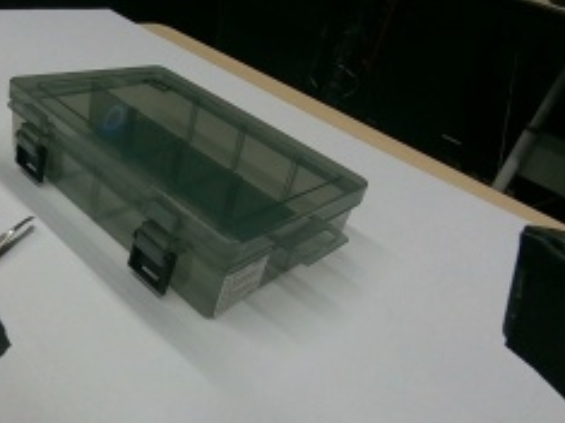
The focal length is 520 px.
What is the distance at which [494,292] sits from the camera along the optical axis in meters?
0.355

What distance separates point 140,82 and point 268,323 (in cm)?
22.4

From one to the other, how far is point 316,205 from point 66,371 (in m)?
0.156

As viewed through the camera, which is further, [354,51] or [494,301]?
[354,51]

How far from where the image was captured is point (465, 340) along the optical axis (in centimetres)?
30.6

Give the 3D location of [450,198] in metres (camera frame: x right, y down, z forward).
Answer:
(0.136, -0.011, 0.456)

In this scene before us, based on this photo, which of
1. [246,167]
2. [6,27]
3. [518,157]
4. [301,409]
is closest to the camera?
[301,409]

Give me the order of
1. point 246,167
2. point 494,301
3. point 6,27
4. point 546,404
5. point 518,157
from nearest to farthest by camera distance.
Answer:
point 546,404, point 494,301, point 246,167, point 6,27, point 518,157

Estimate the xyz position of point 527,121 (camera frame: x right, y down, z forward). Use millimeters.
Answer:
(757, -283, 1764)

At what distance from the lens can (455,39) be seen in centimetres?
183.4

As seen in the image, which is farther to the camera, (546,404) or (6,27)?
(6,27)

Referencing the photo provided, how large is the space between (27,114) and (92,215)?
0.078m

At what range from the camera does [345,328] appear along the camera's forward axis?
28.4cm

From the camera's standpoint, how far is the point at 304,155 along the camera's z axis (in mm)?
350

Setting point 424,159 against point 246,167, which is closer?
point 246,167

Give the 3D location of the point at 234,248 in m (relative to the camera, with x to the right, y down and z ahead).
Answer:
(-0.022, 0.017, 0.233)

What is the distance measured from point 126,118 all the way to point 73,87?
0.043 meters

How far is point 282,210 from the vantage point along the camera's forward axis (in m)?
0.272

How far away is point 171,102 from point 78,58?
0.160 meters

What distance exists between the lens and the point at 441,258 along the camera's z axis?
1.221ft

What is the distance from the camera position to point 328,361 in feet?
0.852

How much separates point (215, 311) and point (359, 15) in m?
1.894

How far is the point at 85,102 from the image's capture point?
0.361 meters
